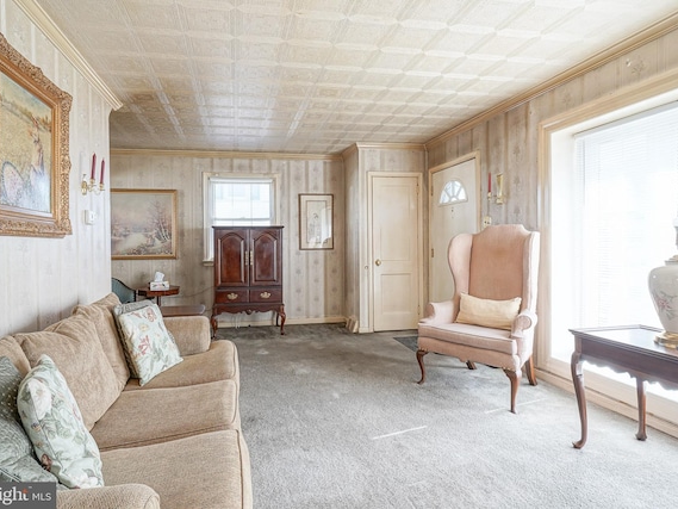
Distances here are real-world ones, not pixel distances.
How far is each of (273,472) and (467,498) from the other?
3.09 feet

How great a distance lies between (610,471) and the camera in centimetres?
201

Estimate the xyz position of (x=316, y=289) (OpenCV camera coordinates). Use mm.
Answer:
(-329, 511, 6159)

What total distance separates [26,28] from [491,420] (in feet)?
11.5

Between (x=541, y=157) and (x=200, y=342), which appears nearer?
(x=200, y=342)

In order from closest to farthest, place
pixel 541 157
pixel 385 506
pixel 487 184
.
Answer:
pixel 385 506 → pixel 541 157 → pixel 487 184

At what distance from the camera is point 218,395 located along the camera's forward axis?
2.00m

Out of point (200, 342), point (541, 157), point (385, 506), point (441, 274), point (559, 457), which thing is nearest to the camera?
point (385, 506)

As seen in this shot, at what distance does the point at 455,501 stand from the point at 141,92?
3.72 m

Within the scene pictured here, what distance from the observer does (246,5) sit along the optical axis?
88.6 inches

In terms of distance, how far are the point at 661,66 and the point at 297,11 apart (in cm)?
218

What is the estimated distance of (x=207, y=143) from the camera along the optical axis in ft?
17.7

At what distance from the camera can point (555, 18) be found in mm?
2342

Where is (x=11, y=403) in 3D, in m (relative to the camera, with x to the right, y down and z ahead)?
(-0.88, 0.40, 1.15)

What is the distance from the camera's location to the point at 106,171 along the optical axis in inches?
140

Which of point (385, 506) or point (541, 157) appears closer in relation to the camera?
point (385, 506)

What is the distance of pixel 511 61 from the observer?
2.91 m

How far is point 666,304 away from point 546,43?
1.79 metres

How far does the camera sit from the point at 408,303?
5.60 metres

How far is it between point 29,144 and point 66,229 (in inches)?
22.5

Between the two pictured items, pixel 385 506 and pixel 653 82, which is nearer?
pixel 385 506

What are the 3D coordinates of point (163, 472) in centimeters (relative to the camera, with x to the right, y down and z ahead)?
(-55, 68, 132)

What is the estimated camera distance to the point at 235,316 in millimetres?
5950
